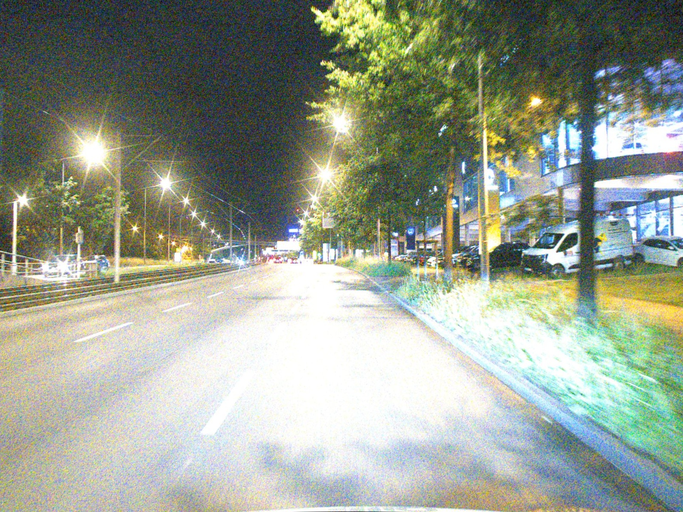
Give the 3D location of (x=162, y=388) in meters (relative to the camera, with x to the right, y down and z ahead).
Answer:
(-2.00, 1.41, 7.71)

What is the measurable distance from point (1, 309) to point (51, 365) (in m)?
9.58

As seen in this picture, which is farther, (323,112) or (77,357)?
(323,112)

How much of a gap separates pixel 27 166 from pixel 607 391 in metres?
67.5

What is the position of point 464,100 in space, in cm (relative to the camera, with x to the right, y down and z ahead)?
(341, -411, 1909)

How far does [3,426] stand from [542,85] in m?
9.63

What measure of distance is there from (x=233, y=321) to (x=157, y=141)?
75.0ft

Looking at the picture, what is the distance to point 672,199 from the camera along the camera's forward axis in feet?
167

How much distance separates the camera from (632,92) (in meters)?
12.1

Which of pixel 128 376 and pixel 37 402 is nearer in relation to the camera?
pixel 37 402

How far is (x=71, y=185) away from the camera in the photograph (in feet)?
217

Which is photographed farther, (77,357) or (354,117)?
(354,117)

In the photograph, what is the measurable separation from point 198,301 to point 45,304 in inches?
170

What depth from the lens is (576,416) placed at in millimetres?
6160

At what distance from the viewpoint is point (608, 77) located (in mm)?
11717

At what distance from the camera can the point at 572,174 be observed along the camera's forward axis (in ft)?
134

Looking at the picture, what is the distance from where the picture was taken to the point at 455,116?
17872 millimetres

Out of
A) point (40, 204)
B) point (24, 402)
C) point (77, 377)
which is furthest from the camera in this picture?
point (40, 204)

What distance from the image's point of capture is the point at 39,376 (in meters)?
8.30

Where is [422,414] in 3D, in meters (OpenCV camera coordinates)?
(0.77, 1.44, 6.58)

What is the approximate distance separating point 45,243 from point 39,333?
56.0m

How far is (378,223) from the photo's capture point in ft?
184

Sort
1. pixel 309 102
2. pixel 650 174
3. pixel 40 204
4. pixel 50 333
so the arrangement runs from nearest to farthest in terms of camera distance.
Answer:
pixel 50 333
pixel 309 102
pixel 650 174
pixel 40 204
